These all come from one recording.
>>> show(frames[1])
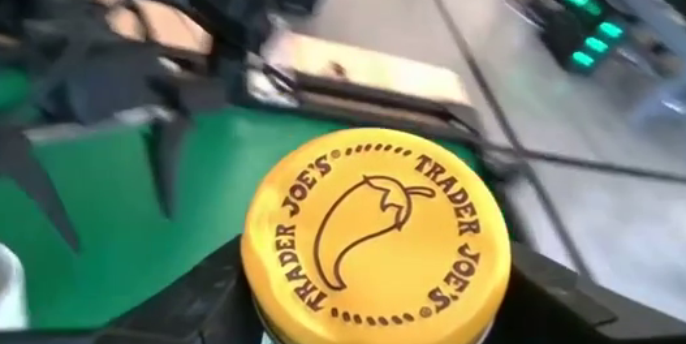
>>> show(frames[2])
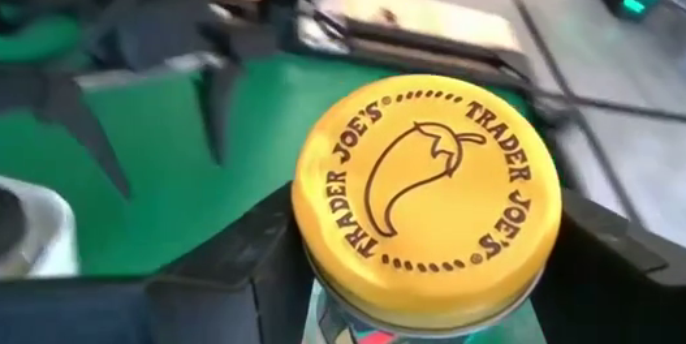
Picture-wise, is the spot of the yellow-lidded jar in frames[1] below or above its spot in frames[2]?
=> Below
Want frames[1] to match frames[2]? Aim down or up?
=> Down
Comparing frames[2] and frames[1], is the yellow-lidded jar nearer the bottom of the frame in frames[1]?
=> Yes
